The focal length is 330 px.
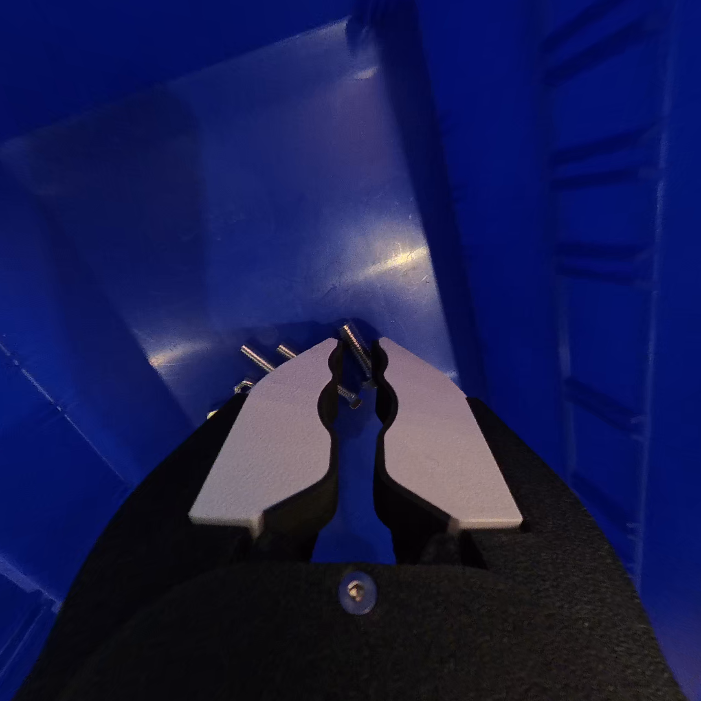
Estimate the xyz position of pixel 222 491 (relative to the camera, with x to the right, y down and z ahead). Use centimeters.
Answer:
(-2.6, 2.9, 6.8)

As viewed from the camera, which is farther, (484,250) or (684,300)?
(484,250)

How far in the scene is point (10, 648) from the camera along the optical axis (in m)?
0.099

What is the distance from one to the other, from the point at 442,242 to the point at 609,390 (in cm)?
8.2

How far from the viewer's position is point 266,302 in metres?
0.138

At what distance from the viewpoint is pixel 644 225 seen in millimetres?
70

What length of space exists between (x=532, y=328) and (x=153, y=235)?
14.2 cm

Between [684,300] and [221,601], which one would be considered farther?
[684,300]

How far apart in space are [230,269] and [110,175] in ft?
0.152

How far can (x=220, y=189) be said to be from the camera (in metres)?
0.121

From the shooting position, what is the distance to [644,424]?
0.290 ft

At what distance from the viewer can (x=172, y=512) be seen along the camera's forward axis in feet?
0.209

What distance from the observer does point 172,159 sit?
0.382 ft

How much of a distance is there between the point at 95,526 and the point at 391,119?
0.648ft

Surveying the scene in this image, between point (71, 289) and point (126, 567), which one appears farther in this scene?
point (71, 289)

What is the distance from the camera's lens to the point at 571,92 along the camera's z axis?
74 mm

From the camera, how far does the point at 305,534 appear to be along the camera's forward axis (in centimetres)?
7.2

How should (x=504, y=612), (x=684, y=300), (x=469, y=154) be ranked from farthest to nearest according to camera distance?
(x=469, y=154) → (x=684, y=300) → (x=504, y=612)

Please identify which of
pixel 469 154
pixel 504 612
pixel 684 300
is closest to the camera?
pixel 504 612

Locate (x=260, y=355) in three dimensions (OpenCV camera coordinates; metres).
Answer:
(-0.037, 0.003, 0.139)

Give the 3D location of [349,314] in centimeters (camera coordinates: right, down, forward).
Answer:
(0.0, -1.5, 14.5)

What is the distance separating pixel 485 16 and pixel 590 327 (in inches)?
3.41

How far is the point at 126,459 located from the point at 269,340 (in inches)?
3.47
